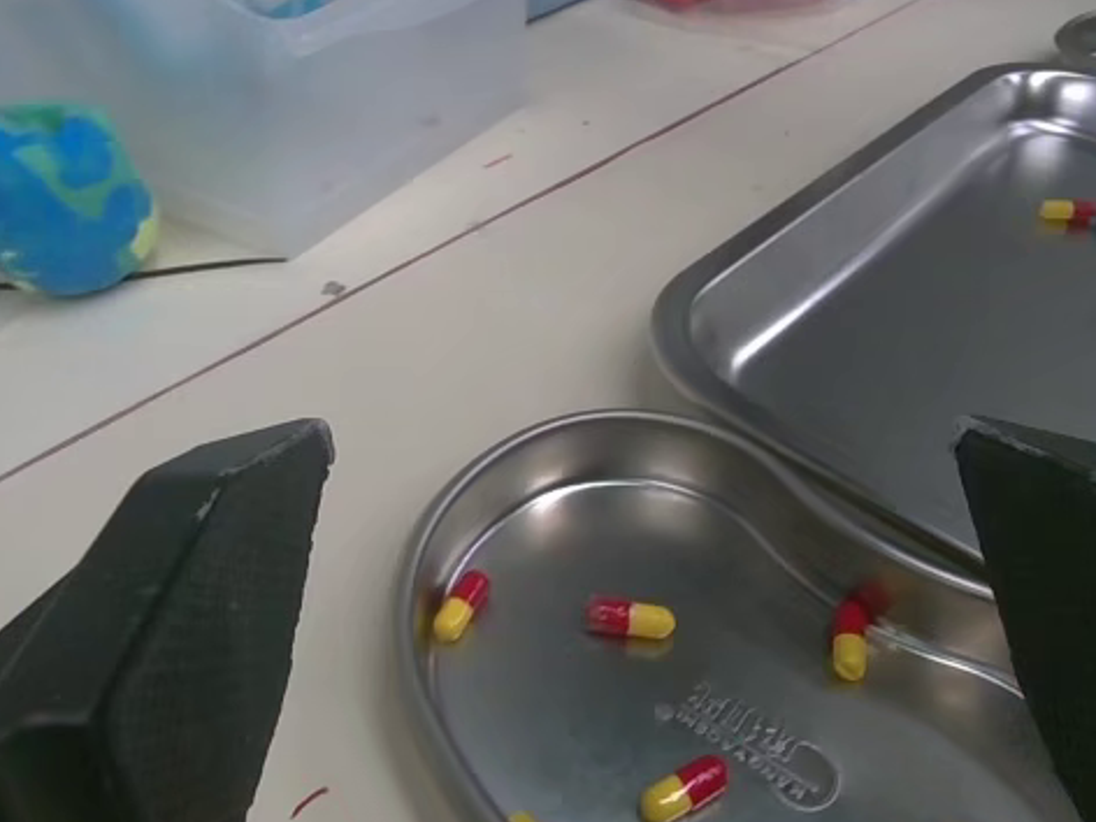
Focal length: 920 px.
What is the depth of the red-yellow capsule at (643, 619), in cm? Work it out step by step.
Actual size ~ 2.1 cm
Opposite edges: (585, 613), (675, 623)
Apparent size = sqrt((675 - 585)**2 + (623 - 613)**2) = 91 px
Distance from the camera = focal length * actual size / apparent size = 920 * 2.1 / 91 = 21.2 cm
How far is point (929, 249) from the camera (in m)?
0.341
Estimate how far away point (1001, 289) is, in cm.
32.1
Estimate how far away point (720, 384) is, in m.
0.252
